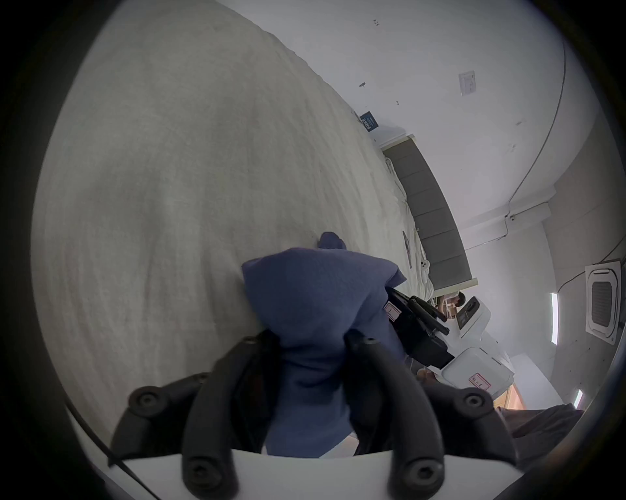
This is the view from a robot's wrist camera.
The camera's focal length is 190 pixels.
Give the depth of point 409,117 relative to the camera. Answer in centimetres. 104.3 cm
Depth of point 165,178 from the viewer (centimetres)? 6.8 cm
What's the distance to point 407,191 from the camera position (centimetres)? 112.4 cm
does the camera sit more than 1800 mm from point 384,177 no
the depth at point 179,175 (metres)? 0.075 m
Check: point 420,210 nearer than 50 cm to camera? no
